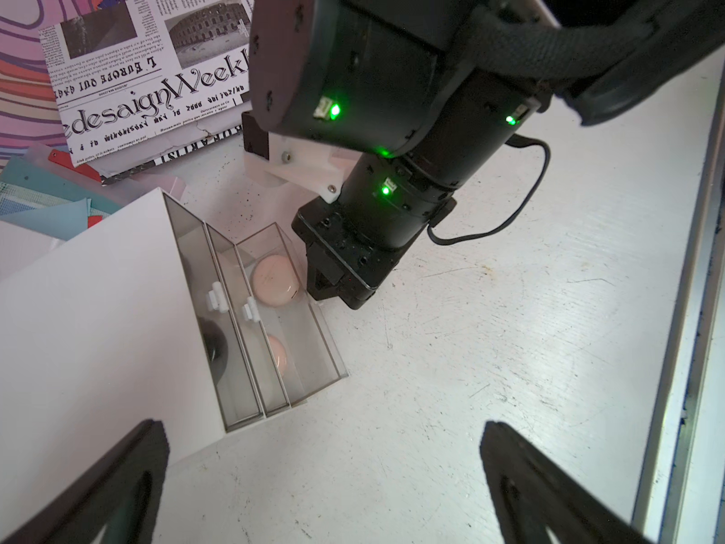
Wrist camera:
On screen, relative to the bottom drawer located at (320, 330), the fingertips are lower.
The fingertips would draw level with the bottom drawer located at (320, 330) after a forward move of 182 millimetres.
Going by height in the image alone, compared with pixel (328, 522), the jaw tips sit higher.
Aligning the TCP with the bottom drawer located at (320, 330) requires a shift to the left.
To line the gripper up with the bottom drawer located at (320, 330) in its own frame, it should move 17 millimetres to the left and 102 millimetres down.
